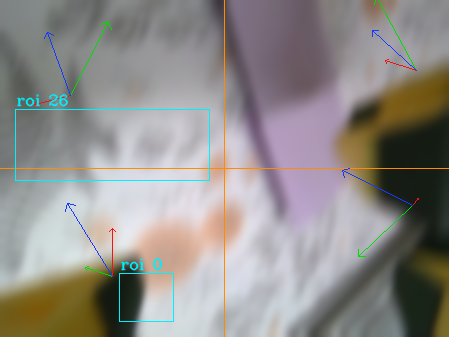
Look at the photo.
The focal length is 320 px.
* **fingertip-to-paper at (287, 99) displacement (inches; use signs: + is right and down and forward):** 0.6, -0.3, 6.1
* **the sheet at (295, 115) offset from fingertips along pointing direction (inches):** 6.1
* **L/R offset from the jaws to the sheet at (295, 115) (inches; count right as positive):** 0.9
